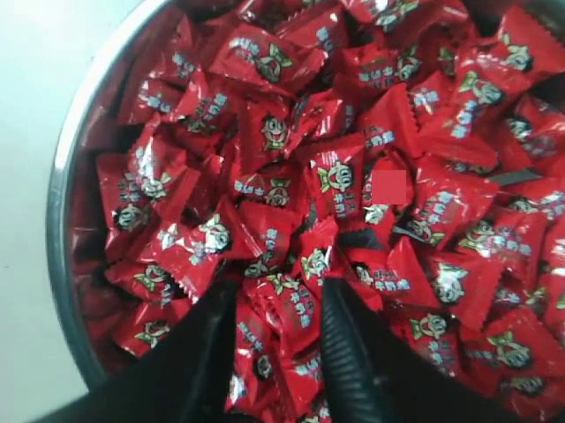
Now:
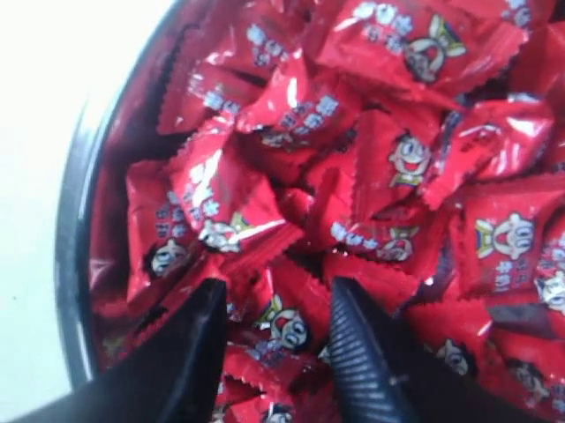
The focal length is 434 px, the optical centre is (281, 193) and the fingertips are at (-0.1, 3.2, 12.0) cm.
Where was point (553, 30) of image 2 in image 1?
[346, 52]
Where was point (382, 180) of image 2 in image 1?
[259, 146]
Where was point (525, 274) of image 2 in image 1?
[353, 203]
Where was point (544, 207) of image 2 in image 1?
[353, 155]
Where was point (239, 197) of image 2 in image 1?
[166, 163]
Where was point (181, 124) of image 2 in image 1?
[134, 118]
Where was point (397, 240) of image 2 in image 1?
[276, 188]
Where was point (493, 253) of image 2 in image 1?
[329, 188]
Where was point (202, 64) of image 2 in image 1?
[146, 78]
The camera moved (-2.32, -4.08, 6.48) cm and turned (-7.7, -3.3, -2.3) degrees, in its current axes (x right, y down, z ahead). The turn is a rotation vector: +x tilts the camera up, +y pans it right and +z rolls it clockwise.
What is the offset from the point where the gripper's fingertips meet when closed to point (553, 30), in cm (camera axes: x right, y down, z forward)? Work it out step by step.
Same point in image 1: (346, 52)
Lens distortion: small
With the camera's turn undone = (346, 52) rotated by (7.7, 3.3, 2.3) degrees = (383, -14)
Shift in x = 383 - 553 = -170 px
Pixels from centre = 383 - 281 = 102 px
Depth = (focal length * move right - pixels from centre * move ahead) / shift = (434 * (-2.32) - 102 * 6.48) / (-170) = (-1006.88 - 660.96) / (-170) = -1667.84 / (-170) = 9.8 cm
Right of the camera = (x - centre x) * depth / focal length = (553 - 281) * 9.8 / 434 = 6.1 cm
Down from the camera = (y - centre y) * depth / focal length = (30 - 193) * 9.8 / 434 = -3.7 cm
Offset = (right, down, depth) - fingertips = (6.1, -3.7, 9.8) - (-0.1, 3.2, 12.0) = (6.2, -6.9, -2.2) cm
Between the fingers? no
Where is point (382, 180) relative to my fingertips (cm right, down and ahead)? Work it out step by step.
Same point in image 1: (259, 146)
Lens distortion: small
With the camera's turn undone = (259, 146) rotated by (7.7, 3.3, 2.3) degrees = (287, 85)
Shift in x = 287 - 382 = -95 px
Pixels from centre = 287 - 281 = 6 px
Depth = (focal length * move right - pixels from centre * move ahead) / shift = (434 * (-2.32) - 6 * 6.48) / (-95) = (-1006.88 - 38.88) / (-95) = -1045.76 / (-95) = 11.0 cm
Right of the camera = (x - centre x) * depth / focal length = (382 - 281) * 11.0 / 434 = 2.6 cm
Down from the camera = (y - centre y) * depth / focal length = (180 - 193) * 11.0 / 434 = -0.3 cm
Offset = (right, down, depth) - fingertips = (2.6, -0.3, 11.0) - (-0.1, 3.2, 12.0) = (2.7, -3.5, -1.0) cm
Between the fingers? no
